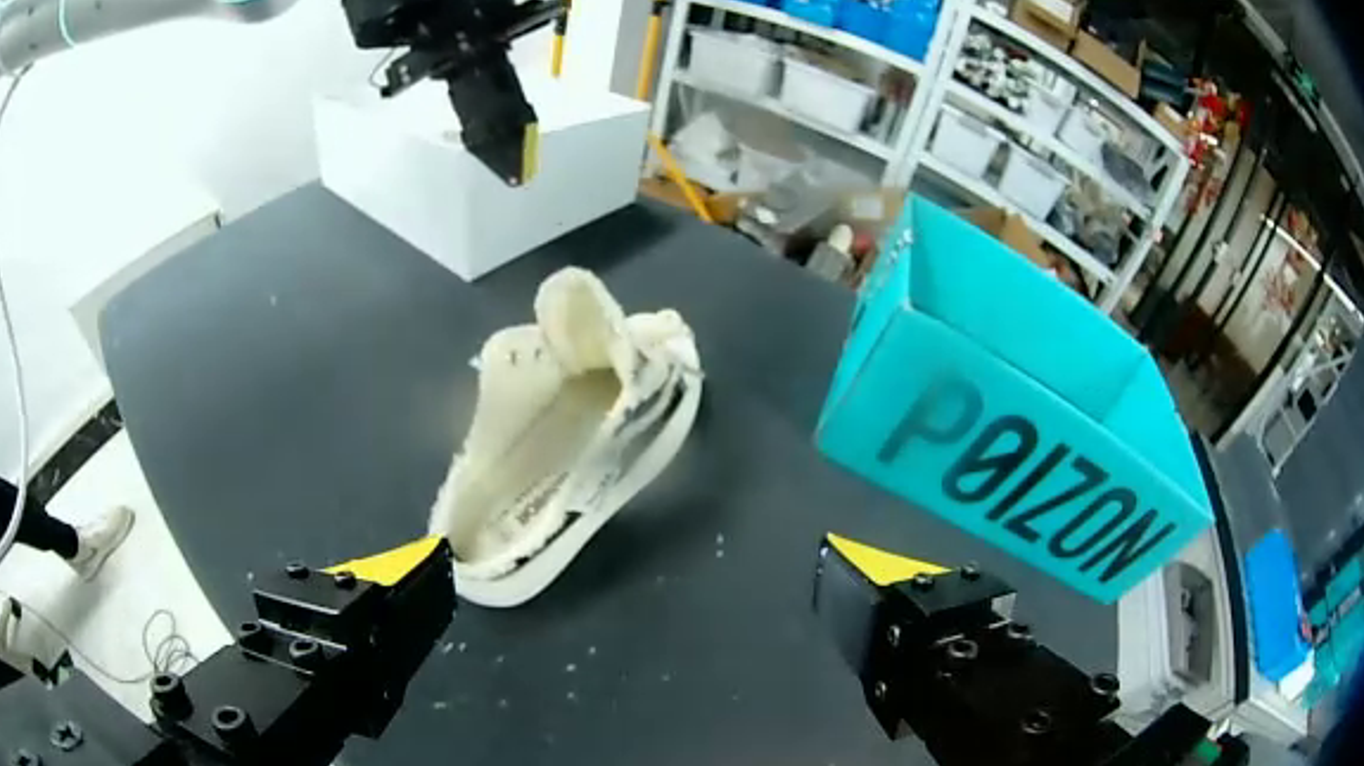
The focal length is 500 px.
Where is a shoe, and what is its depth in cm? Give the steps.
Pixel: (570, 430)
Endpoints: (473, 361), (623, 506)
Size in the image = sqrt((623 - 473)^2 + (506 - 361)^2) = 209 px
Real size: about 12.4 cm
Distance from the camera = focal length * real size / size in the image = 500 * 12.4 / 209 = 29.7 cm
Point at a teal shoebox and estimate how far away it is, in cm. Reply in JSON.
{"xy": [1006, 435], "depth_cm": 29.3}
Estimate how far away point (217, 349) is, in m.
0.36
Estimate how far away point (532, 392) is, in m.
0.32
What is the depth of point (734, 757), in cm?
22.1
